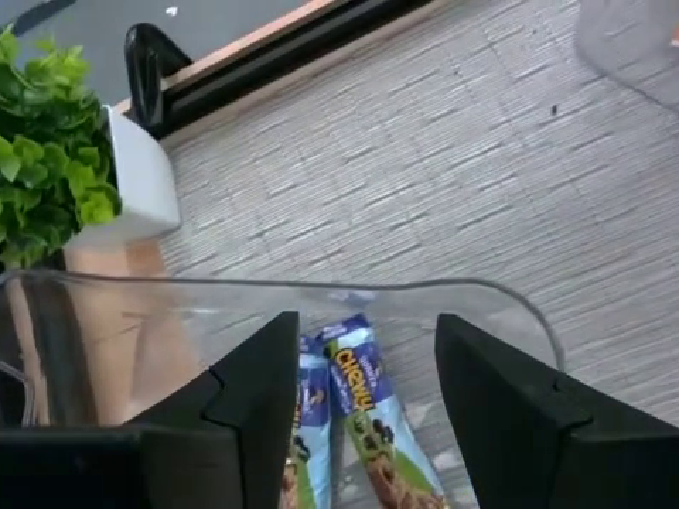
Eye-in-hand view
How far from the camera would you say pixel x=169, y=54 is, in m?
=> Roughly 0.336 metres
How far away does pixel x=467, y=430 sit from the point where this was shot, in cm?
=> Roughly 8.7 centimetres
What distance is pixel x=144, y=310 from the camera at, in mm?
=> Roughly 314 millimetres
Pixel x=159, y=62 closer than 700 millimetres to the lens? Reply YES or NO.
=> YES
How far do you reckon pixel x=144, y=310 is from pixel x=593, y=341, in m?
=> Roughly 0.279 metres
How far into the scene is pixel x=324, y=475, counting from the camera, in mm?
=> Roughly 255 millimetres
